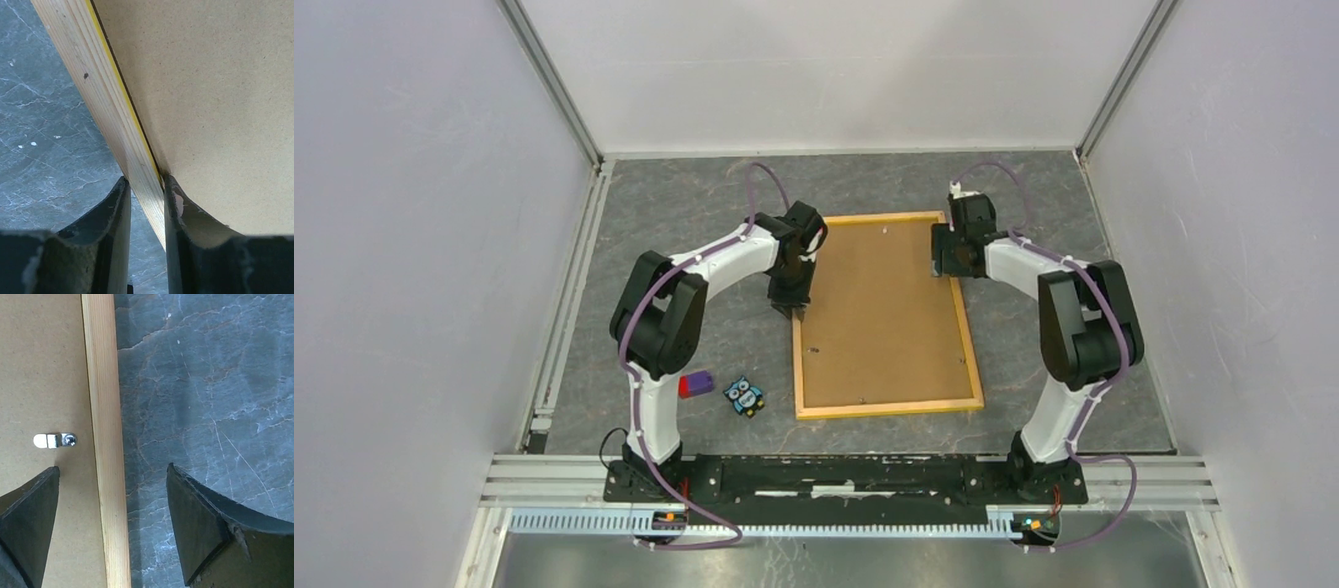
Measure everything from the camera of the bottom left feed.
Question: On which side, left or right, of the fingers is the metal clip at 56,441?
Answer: left

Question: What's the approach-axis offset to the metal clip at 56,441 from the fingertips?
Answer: Around 18 mm to go.

